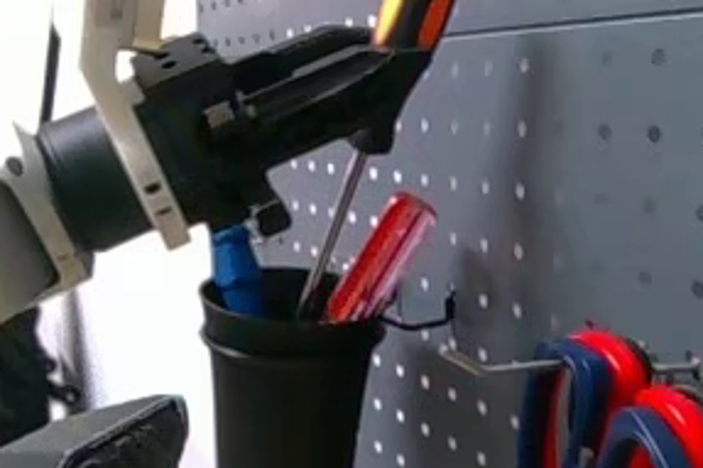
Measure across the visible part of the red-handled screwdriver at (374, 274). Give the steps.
Physical size ≈ 6.0 cm
Endpoints: (344, 323), (420, 202)
Size in the image = √((420 - 344)² + (323 - 202)²) = 143 px
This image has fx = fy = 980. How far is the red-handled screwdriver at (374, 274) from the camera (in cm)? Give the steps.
Distance = focal length · physical size / size in the image = 980 · 6.0 / 143 = 41.1 cm
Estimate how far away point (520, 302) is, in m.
0.408
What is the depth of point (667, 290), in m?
0.334
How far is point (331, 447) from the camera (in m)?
0.442
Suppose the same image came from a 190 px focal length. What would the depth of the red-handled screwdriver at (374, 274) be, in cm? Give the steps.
Distance = focal length · physical size / size in the image = 190 · 6.0 / 143 = 8.0 cm
